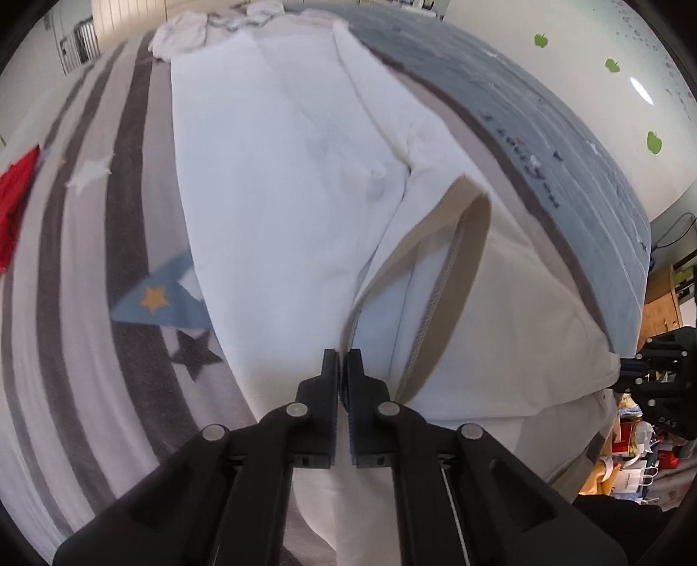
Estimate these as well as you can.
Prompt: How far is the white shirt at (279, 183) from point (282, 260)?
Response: 57 millimeters or so.

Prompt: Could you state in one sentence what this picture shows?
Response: The picture shows robotic grippers handling a white cloth item laid out on a patterned, striped covering.

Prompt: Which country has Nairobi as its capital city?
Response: Kenya

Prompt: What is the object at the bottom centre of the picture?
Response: A black two-fingered gripper

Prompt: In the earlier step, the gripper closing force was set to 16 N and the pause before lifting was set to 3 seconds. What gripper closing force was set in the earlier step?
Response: 16 N

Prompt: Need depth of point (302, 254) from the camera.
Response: Depth: 151 millimeters.

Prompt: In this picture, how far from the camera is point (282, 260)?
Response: 151 millimeters.

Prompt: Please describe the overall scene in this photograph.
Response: A black gripper is positioned over a white piece of fabric that is spread out on a striped cloth decorated with stars. A second dark gripper is visible at the right edge, next to the fabric. In the background there is a pale surface with green apple shapes, and various items are cluttered at the lower right.

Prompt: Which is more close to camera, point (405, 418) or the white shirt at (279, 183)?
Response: The closer one is point (405, 418).

